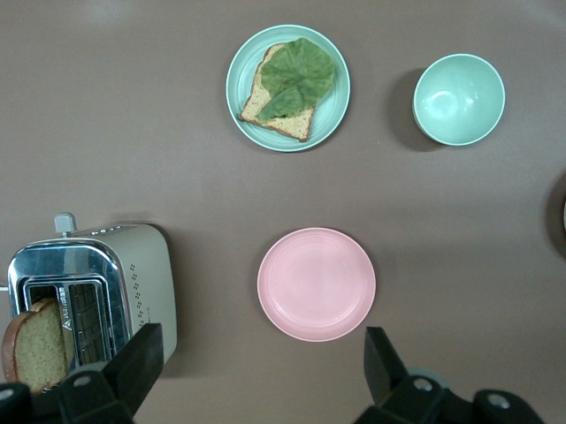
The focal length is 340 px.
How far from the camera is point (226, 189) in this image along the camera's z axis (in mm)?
588

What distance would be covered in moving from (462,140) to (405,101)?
11.2cm

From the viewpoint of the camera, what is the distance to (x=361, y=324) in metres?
0.605

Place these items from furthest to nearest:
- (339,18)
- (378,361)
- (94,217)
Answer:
(94,217), (339,18), (378,361)

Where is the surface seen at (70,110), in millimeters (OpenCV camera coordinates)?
(-370, -181, 583)

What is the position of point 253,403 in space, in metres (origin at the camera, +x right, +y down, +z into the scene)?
(-0.059, 0.344, 0.625)

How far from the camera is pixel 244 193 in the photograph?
58.8 cm

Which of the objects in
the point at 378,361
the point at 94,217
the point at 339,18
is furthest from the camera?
the point at 94,217

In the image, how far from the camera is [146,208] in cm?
59.6

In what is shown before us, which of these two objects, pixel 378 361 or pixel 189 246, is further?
pixel 189 246

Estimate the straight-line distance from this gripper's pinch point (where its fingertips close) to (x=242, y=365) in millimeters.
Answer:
505

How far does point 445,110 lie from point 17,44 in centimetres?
72.2

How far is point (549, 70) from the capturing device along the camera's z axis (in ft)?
1.806

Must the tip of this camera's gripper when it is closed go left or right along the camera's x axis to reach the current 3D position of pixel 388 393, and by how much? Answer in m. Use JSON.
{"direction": "right", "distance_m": 0.045}

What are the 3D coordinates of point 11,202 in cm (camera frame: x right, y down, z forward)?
(-48.6, -2.3, 60.3)

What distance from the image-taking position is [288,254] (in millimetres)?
594

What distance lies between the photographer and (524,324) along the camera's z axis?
593 millimetres

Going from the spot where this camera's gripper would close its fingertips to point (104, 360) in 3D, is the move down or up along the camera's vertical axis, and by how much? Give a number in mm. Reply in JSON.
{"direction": "down", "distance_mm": 141}

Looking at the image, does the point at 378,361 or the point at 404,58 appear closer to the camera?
the point at 378,361

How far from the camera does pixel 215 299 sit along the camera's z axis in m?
0.609

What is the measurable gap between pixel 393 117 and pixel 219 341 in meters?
0.493

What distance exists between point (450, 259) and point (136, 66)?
2.055 feet

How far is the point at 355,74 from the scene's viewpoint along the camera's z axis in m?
0.562

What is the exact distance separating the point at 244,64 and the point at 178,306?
0.431 meters

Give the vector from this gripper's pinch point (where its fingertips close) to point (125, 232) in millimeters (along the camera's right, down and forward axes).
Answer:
(-227, -37, 340)

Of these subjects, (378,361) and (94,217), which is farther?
(94,217)

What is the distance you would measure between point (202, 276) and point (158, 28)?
1.395 ft
